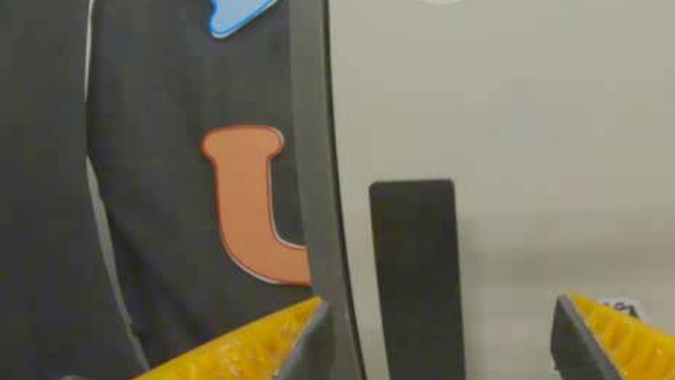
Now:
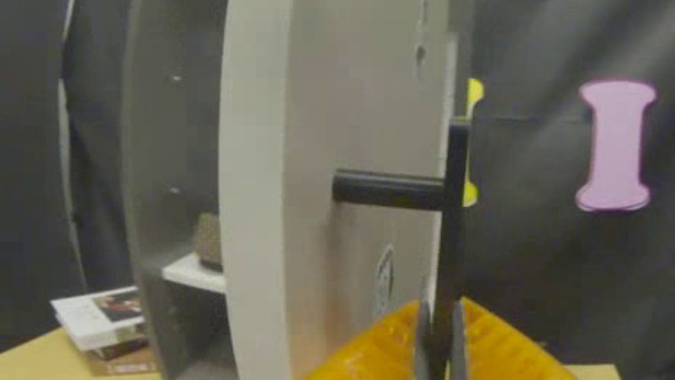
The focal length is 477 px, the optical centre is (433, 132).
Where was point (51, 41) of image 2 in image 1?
[70, 100]
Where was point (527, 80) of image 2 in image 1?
hidden
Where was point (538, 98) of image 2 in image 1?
hidden
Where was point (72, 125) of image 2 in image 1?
[109, 191]
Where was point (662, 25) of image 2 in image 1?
out of view
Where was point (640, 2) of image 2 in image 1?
out of view
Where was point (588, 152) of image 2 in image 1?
out of view
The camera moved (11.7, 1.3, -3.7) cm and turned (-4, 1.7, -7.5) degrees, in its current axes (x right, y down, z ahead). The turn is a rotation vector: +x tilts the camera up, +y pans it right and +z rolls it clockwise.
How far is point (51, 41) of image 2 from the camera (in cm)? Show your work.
In image 1: (70, 100)
Lens distortion: too large to triangulate
Estimated depth ≈ 94.4 cm
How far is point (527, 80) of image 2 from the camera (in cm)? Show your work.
In image 1: hidden, so can't triangulate
Estimated depth ≈ 98.2 cm
